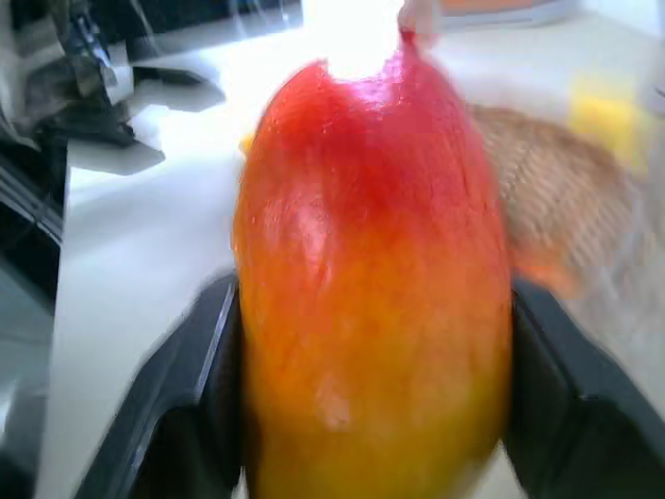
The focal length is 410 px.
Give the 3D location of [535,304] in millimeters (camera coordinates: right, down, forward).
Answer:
(36, 10, 71)

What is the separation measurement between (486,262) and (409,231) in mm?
15

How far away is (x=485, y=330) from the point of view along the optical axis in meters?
0.063

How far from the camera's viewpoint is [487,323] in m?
0.064

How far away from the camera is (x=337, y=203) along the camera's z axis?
0.207 ft

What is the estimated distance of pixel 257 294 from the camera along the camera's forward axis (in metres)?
0.066

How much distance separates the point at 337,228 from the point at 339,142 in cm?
1.5

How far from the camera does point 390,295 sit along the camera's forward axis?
0.059 m

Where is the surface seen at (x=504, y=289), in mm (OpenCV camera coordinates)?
(29, 7, 68)

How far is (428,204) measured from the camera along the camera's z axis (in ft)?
0.207

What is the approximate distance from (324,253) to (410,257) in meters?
0.013

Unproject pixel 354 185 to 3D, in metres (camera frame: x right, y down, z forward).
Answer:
(0.004, -0.010, 0.063)

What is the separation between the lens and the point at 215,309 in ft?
0.226

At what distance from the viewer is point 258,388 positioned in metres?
0.064

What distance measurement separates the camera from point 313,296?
61 mm

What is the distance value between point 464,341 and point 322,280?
0.023 meters

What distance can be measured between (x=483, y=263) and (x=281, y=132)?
0.041m
